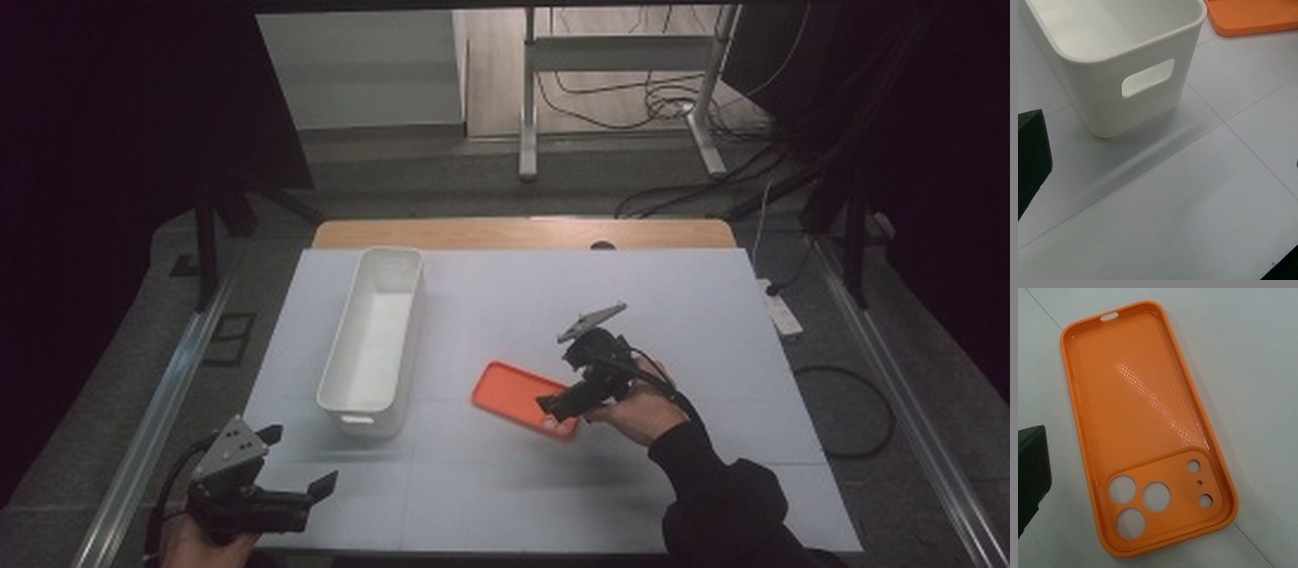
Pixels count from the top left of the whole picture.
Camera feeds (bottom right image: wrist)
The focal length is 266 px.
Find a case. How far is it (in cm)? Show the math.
Pixel: (1146, 422)
Opposite edges: (1080, 447), (1203, 408)
Apparent span = √((1203 − 1080)² + (447 − 408)²) = 129 px
Actual span ≈ 7.7 cm
Distance from the camera = focal length × actual span ÷ apparent span = 266 × 7.7 ÷ 129 = 15.9 cm
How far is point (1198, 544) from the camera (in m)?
0.143
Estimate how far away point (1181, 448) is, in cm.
15.8
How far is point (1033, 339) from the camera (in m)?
0.194
